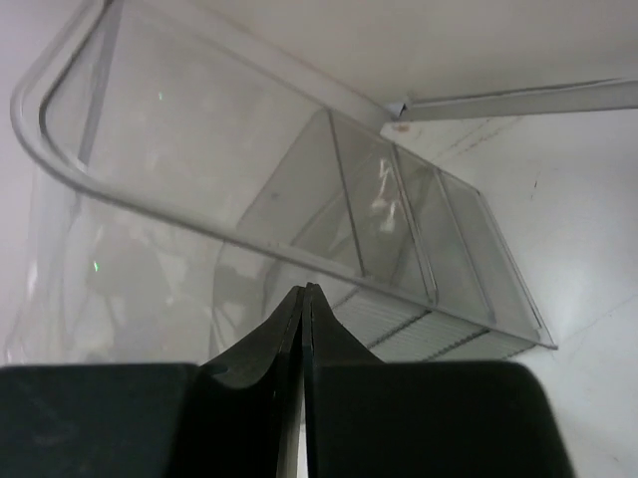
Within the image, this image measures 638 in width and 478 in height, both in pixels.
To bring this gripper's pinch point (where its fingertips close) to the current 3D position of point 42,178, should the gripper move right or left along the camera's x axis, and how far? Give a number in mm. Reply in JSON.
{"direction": "left", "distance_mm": 338}

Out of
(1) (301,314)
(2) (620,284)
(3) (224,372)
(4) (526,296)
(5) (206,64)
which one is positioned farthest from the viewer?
(5) (206,64)

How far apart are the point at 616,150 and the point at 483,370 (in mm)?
318

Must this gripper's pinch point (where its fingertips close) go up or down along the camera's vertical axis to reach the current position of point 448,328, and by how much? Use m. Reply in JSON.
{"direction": "down", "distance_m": 0.034}

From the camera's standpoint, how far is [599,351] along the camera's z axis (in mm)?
241

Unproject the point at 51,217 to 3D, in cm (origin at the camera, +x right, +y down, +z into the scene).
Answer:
(-34.0, -3.1, 49.1)

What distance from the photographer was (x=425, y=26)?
0.349 m

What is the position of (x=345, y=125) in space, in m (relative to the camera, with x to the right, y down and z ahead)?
(0.019, -0.089, 0.302)

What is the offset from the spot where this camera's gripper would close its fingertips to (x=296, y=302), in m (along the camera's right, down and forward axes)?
(-0.002, -0.001, -0.028)

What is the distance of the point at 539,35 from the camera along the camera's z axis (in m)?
0.292

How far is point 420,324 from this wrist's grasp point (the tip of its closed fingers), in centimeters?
11.3

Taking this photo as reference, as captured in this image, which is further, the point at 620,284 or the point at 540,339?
the point at 540,339

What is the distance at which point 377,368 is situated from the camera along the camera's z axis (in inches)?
1.30

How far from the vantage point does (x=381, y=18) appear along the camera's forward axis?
1.211 feet

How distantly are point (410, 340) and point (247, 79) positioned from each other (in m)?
0.437

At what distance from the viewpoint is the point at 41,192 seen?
0.482 m

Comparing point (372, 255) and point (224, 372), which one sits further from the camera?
point (372, 255)

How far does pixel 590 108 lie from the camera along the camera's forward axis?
304 mm

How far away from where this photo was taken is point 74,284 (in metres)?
0.533

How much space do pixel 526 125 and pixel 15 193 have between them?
0.570 m

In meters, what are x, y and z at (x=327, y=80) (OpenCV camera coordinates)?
(0.010, -0.242, 0.588)

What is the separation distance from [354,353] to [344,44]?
0.459 metres

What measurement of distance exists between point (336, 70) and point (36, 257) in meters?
0.466

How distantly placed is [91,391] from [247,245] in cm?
14.1

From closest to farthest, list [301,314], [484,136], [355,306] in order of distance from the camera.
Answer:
1. [301,314]
2. [355,306]
3. [484,136]

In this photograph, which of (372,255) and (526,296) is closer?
(372,255)

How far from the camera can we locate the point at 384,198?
26.8cm
